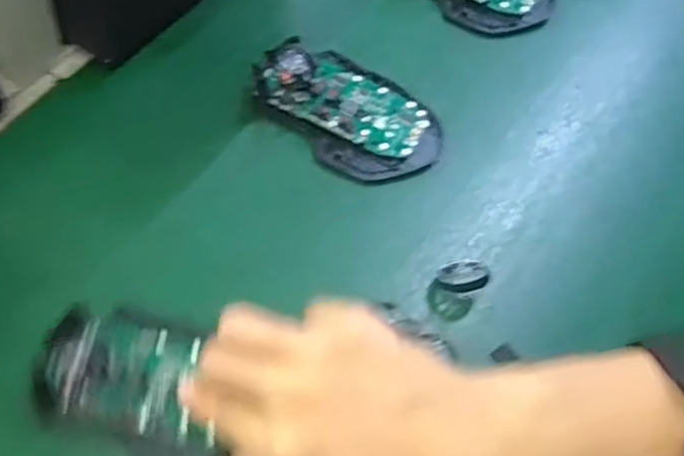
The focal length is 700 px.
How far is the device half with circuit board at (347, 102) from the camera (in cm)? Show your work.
Opposite edges: (252, 69), (434, 164)
Physical size ≈ 11.9 cm
Size in the image = sqrt((434 - 252)^2 + (164 - 69)^2) = 205 px
Distance = focal length * physical size / size in the image = 700 * 11.9 / 205 = 40.6 cm
